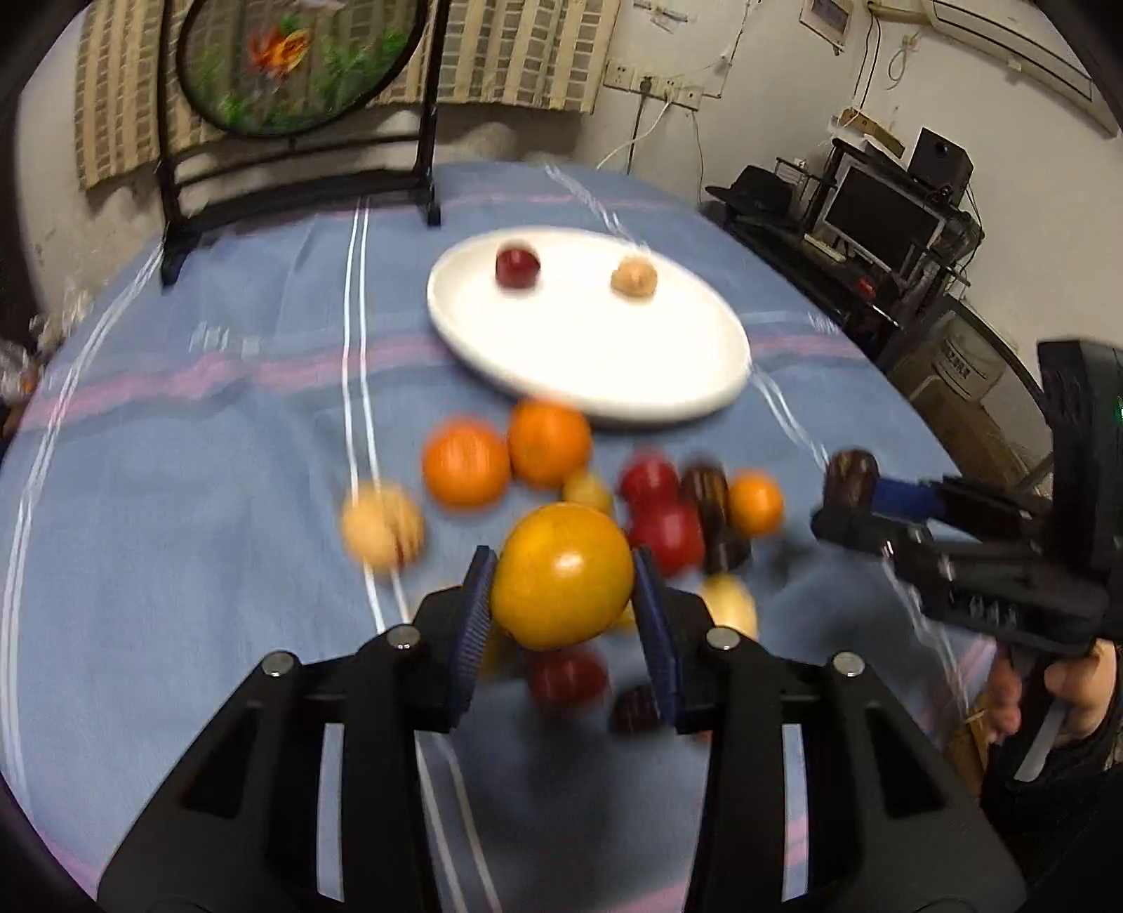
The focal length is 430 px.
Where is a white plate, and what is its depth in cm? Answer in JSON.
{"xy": [668, 356], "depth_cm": 33.3}
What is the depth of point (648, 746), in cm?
15.1
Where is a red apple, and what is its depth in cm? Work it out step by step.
Location: (516, 264)
Opposite edges: (495, 267), (540, 267)
Span in pixels = 540 - 495 = 45 px
Physical span: about 3.7 cm
Depth = focal length * physical span / span in pixels = 430 * 3.7 / 45 = 35.4 cm
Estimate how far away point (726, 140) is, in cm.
111.2
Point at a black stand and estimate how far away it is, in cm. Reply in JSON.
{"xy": [380, 185], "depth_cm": 43.2}
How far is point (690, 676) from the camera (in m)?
0.066
